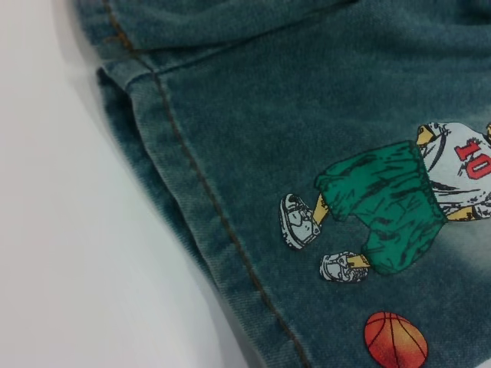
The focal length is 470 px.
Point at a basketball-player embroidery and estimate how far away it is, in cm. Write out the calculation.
Location: (404, 188)
Edge pixels: (373, 150), (419, 257)
Apparent span = √((419 - 373)² + (257 - 150)²) = 116 px
Physical span ≈ 5.8 cm
Depth = focal length · physical span / apparent span = 470 · 5.8 / 116 = 23.5 cm
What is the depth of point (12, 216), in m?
0.173
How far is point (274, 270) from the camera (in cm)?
20.4
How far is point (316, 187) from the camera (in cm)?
22.5
